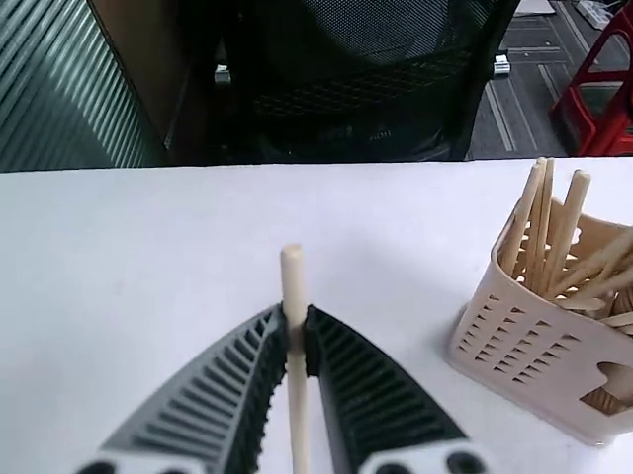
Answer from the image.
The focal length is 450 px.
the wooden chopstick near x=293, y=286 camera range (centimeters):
12
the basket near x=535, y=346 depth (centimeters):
30
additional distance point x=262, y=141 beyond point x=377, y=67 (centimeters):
11
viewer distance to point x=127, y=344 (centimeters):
41
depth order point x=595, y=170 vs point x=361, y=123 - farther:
point x=361, y=123
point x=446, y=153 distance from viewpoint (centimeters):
88
